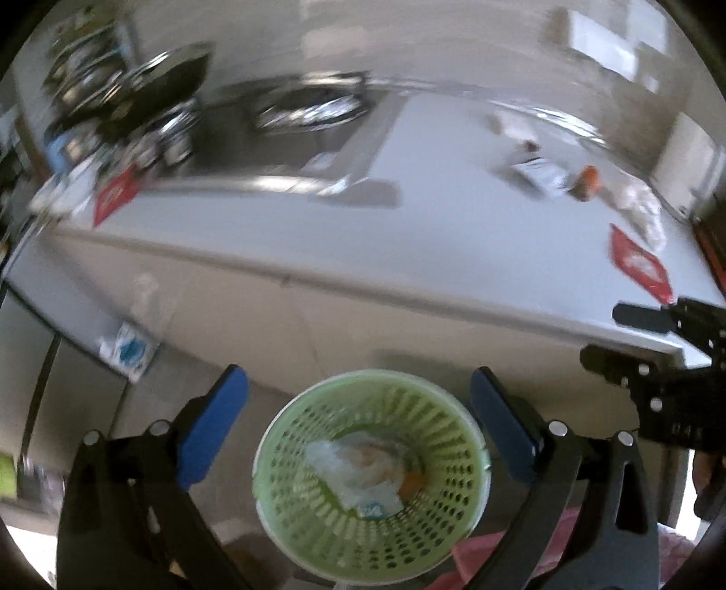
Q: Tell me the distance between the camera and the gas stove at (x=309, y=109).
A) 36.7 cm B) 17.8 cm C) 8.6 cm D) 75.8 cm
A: A)
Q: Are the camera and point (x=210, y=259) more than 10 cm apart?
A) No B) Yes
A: B)
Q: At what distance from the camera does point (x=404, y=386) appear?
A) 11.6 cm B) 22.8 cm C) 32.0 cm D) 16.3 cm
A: C)
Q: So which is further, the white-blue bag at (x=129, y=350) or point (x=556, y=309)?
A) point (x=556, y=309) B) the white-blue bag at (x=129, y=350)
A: B)
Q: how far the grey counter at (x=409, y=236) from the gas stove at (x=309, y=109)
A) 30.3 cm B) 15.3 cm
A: A)
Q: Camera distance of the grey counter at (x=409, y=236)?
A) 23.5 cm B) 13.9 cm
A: A)
